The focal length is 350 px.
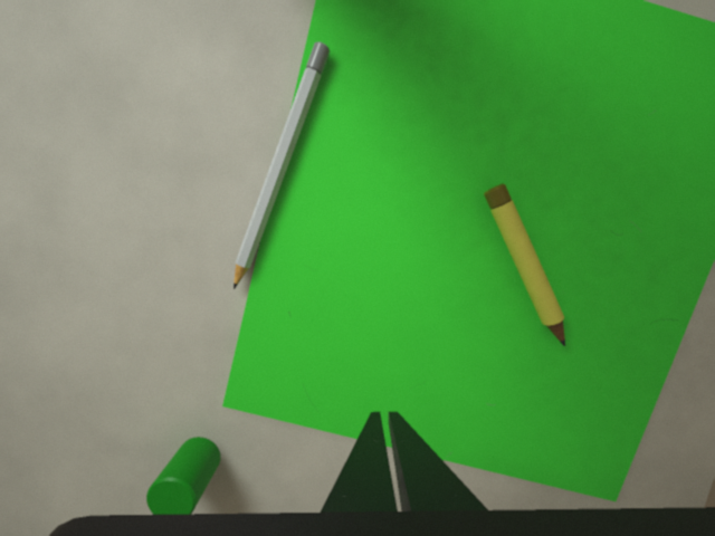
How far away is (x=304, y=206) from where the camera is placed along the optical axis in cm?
21.1

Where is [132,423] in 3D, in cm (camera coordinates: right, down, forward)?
(-14.8, 10.2, 23.3)

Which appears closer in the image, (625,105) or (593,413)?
(625,105)

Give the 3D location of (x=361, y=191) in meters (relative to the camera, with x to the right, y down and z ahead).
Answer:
(0.002, -0.045, 0.210)

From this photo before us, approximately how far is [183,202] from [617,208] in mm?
261

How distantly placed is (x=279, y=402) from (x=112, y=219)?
0.153m

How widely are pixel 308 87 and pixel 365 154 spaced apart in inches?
1.86

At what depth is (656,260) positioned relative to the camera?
21.7 cm

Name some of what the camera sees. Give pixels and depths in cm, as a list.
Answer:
- pencil (282, 159): 19.9 cm
- cylinder (184, 478): 19.9 cm
- marker (525, 259): 20.4 cm

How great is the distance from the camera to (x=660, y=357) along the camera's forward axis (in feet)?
0.741

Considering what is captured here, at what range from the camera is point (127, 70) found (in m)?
0.203

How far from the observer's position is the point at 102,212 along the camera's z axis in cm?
21.4

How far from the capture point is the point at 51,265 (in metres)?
0.218

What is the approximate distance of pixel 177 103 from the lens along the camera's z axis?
0.205 m

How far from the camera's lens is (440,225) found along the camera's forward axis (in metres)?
0.213

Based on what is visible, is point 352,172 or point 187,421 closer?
point 352,172

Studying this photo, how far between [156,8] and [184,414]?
244mm
